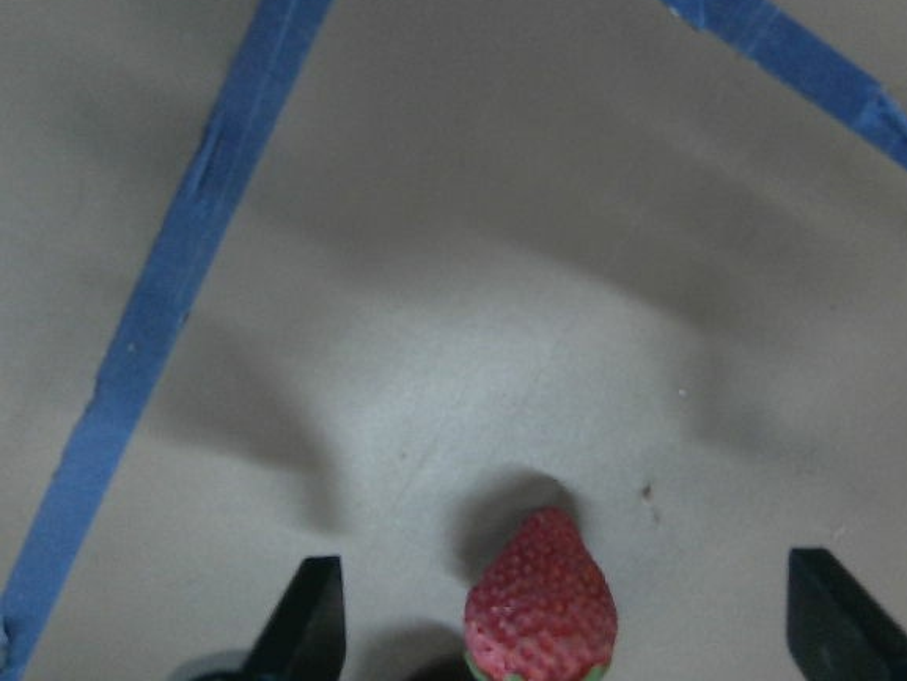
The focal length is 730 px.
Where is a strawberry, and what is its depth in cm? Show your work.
Pixel: (539, 611)
Endpoints: (469, 594), (610, 594)
Size in the image = 610 - 469 = 141 px
Actual size: about 2.9 cm
Distance = focal length * actual size / size in the image = 730 * 2.9 / 141 = 15.0 cm
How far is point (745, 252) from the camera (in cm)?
14.9
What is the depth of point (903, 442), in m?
0.174
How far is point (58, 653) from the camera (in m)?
0.155
